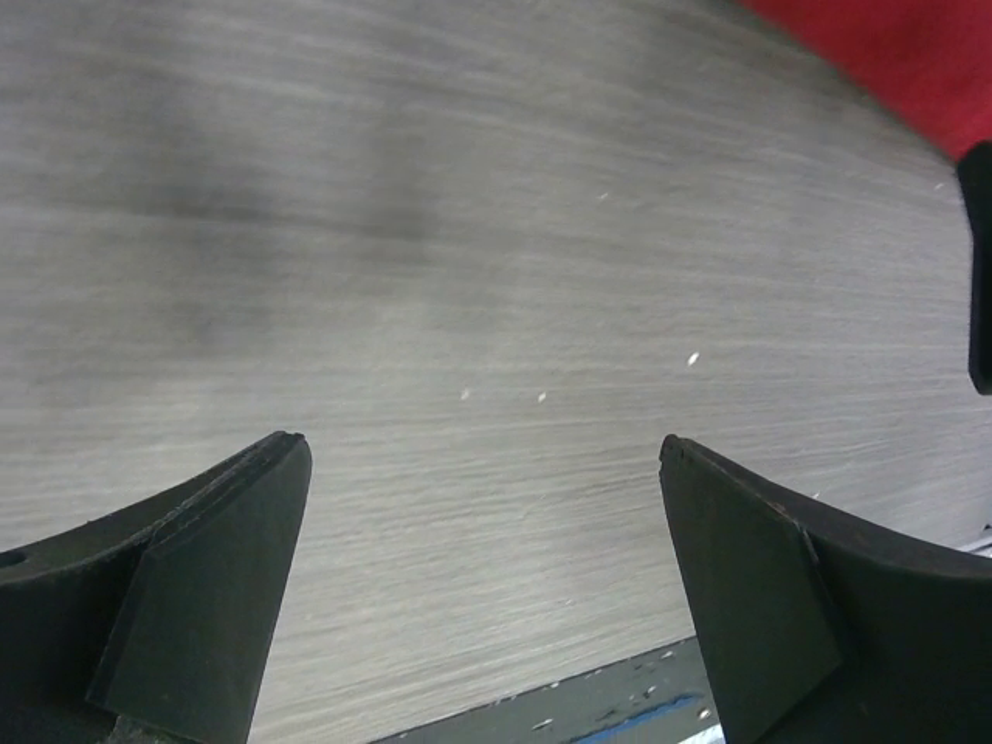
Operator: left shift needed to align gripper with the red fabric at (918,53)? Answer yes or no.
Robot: No.
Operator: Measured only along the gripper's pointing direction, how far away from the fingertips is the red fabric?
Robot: Close to 0.150 metres.
